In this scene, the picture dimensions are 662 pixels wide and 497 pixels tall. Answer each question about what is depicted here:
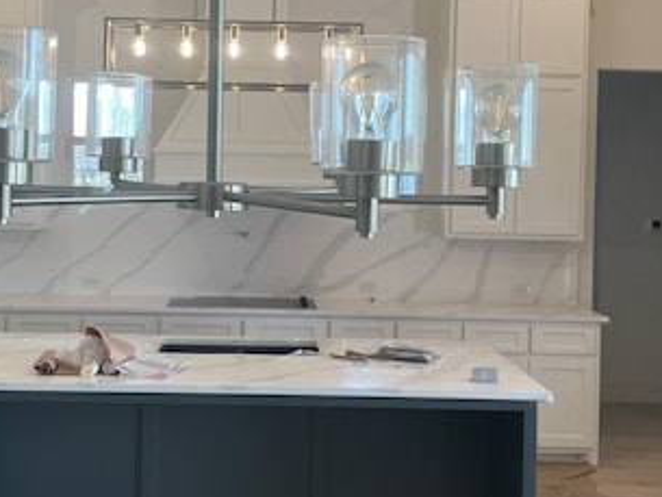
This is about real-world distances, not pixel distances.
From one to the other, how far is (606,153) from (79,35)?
383 centimetres

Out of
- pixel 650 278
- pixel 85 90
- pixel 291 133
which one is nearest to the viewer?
pixel 85 90

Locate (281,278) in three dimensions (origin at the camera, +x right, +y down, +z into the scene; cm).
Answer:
(-30, 18, 597)

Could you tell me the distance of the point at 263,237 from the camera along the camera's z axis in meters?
5.96

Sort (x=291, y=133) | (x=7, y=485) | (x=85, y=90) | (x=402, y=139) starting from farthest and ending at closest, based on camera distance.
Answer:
(x=291, y=133) > (x=7, y=485) > (x=85, y=90) > (x=402, y=139)

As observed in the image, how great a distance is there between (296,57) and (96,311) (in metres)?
1.78

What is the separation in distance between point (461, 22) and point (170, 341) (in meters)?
2.54

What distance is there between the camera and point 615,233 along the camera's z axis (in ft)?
24.2

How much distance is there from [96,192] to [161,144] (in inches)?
134

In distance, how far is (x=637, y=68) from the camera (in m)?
6.02

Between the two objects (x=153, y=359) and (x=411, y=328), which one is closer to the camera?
(x=153, y=359)

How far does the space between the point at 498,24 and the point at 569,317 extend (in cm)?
164

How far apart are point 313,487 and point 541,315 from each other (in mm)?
2152

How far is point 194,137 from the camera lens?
539 cm

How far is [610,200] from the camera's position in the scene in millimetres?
7350

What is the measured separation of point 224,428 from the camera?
3.80 m

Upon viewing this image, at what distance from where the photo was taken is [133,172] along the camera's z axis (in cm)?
225

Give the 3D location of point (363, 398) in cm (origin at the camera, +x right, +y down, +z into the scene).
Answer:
(11, 50, 345)

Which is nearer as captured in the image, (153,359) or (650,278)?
(153,359)

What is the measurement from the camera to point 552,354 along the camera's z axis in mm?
5532

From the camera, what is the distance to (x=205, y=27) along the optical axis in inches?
201

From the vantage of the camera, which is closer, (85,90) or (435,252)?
(85,90)

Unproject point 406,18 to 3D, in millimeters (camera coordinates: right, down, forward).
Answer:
(446, -1360, 5911)
